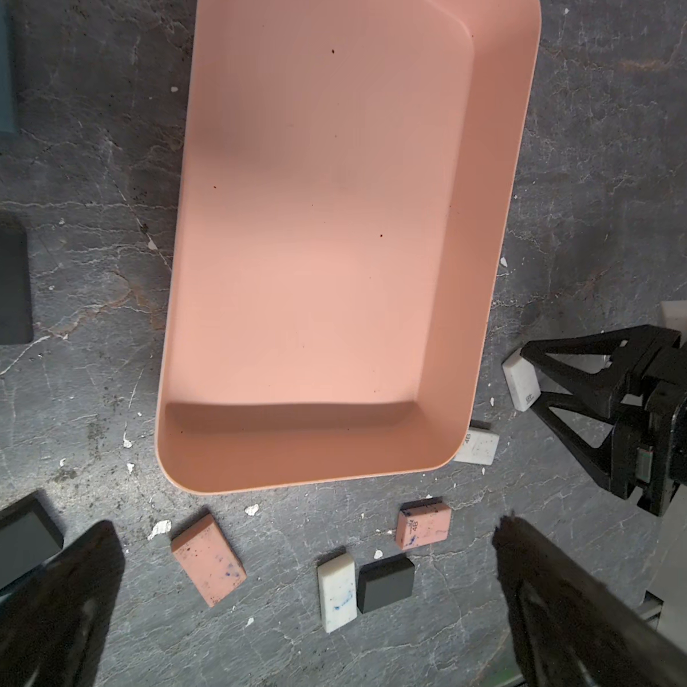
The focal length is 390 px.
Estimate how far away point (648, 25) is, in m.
0.326
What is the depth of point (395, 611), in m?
0.297
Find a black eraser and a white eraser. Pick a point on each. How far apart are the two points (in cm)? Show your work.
Black eraser: at (11, 542), depth ≈ 16.9 cm
White eraser: at (336, 571), depth ≈ 25.3 cm
Difference across the image ≈ 16.1 cm
Depth difference = 25.3 − 16.9 = 8.4 cm
Straight-line distance = √(difference across the image² + depth difference²) = √(16.1² + 8.4²) = 18.2 cm
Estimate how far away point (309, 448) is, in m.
0.219
